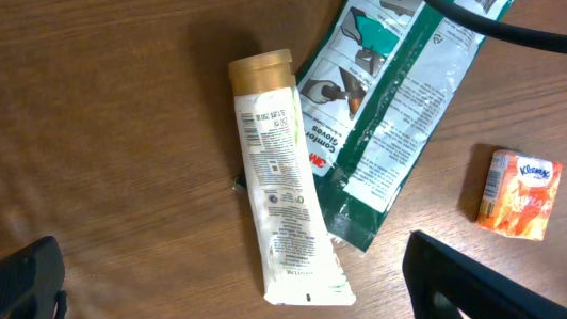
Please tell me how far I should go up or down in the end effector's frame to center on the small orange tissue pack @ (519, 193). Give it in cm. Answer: Shift 11.5 centimetres down.
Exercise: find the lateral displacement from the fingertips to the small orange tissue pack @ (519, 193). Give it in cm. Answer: From here, 25.9 centimetres right.
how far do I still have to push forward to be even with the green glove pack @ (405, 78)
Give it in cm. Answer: 21.6 centimetres along the approach axis.
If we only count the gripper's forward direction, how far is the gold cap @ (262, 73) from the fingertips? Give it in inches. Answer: I'd say 6.4 inches.
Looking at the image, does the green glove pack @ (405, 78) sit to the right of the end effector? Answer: yes
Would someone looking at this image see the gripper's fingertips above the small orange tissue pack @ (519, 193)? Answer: No.
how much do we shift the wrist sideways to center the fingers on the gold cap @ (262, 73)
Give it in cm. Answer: Maybe 1.9 centimetres right.
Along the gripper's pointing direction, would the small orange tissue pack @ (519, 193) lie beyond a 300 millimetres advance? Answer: no
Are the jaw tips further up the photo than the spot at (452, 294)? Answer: Yes.
